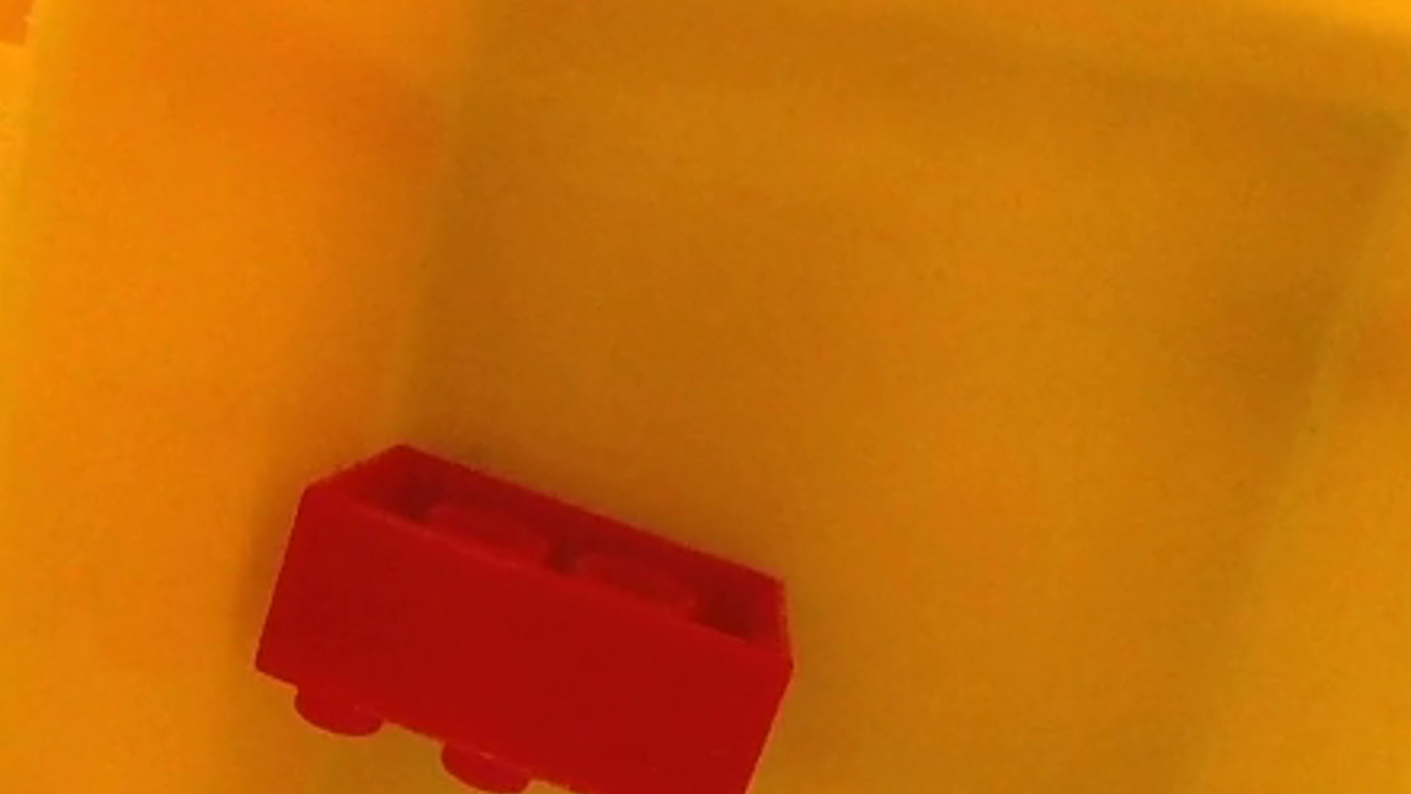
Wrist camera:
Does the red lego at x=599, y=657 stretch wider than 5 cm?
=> no
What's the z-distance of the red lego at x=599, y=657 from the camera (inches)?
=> 4.5 in
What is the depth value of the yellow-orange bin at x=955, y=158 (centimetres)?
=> 13.3 cm
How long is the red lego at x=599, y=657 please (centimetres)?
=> 4.7 cm
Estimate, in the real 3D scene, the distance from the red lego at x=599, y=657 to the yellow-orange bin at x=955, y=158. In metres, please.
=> 0.066 m
